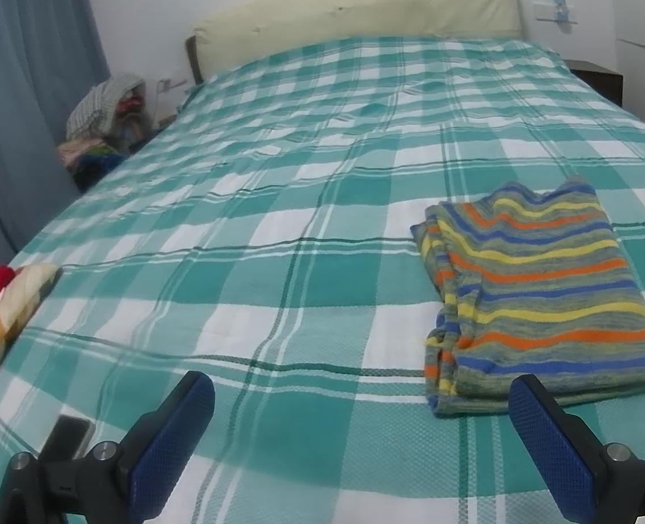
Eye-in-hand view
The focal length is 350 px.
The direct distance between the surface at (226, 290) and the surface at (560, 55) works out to 198.8 cm.
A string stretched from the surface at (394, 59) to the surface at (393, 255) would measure 119.8 cm.
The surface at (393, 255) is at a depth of 36.3 cm.
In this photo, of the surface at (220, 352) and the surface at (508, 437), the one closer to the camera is the surface at (508, 437).
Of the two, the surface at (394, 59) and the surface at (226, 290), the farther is the surface at (394, 59).
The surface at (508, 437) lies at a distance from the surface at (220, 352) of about 25.5 cm.
